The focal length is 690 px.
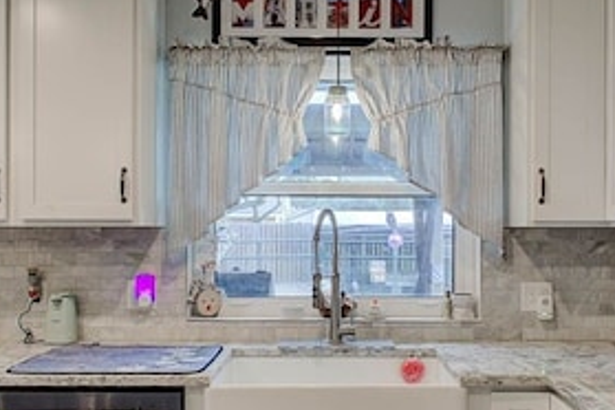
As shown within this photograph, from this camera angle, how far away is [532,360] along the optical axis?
2.32 meters

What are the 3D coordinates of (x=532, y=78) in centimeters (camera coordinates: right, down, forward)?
(83, -46, 252)

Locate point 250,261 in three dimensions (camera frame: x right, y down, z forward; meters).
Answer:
(-0.24, 0.24, 2.96)

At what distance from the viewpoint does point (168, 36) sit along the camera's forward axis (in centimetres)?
294

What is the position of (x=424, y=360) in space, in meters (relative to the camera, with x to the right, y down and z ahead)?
(0.45, 0.60, 2.59)

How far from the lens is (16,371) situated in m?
2.23

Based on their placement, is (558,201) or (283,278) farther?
(283,278)

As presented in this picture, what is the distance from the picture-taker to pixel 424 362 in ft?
8.51

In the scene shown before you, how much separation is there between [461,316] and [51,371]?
157 cm

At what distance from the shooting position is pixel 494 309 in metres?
2.78

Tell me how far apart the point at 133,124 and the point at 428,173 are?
45.4 inches

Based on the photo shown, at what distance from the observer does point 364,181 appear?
2920 millimetres

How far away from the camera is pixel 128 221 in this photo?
101 inches

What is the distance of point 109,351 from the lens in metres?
2.58

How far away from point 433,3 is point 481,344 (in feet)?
4.62

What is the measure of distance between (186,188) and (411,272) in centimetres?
100

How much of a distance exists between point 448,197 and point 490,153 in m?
0.24

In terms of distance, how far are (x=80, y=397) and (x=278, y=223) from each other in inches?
44.0

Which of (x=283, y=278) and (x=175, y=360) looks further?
(x=283, y=278)

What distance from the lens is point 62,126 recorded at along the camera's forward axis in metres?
2.56
